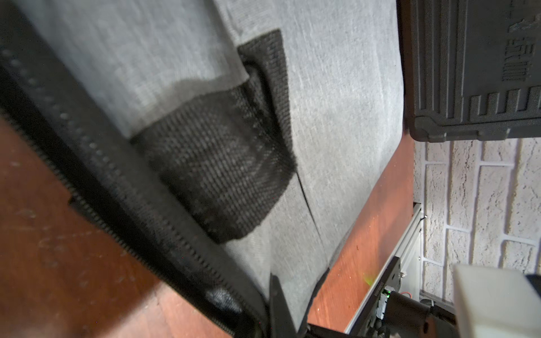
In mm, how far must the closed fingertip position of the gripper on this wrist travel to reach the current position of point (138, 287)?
65

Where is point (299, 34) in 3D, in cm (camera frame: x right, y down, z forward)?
(1.6, -6.4, 9.3)

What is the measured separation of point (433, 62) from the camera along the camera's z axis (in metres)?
0.300

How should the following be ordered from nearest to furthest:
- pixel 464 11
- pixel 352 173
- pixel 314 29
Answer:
pixel 314 29 < pixel 352 173 < pixel 464 11

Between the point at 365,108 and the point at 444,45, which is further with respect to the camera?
the point at 444,45

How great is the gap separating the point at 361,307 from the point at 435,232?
417 millimetres

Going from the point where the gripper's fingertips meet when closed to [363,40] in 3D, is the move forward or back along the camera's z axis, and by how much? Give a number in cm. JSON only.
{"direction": "forward", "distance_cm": 5.4}

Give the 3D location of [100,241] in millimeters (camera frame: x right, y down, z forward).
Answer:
(-75, 29, 85)

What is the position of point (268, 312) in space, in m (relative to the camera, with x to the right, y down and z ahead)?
(0.001, 0.052, 0.076)

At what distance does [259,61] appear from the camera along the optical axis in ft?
0.238

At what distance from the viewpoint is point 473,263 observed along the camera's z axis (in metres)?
0.500

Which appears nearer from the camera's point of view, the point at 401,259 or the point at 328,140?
the point at 328,140

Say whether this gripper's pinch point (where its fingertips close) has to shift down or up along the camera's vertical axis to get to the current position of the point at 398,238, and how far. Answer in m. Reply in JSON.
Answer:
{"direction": "down", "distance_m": 0.082}

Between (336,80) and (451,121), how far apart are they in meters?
0.322

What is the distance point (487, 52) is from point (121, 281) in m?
0.455

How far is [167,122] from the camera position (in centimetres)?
5.6

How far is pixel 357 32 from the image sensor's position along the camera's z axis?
0.461 feet

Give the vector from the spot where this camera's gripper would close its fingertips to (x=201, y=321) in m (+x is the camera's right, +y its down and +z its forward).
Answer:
(-0.042, 0.038, 0.024)

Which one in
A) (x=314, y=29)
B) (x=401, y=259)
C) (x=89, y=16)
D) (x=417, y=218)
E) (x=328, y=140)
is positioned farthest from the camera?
(x=417, y=218)

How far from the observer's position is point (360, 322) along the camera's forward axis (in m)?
0.280

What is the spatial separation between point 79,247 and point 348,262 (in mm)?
269

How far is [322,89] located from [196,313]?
15.0 centimetres

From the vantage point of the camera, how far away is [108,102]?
53 millimetres

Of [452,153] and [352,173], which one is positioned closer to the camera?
[352,173]

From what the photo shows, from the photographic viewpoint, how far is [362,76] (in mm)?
156

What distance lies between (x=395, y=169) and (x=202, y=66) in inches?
15.49

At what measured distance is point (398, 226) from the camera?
398 mm
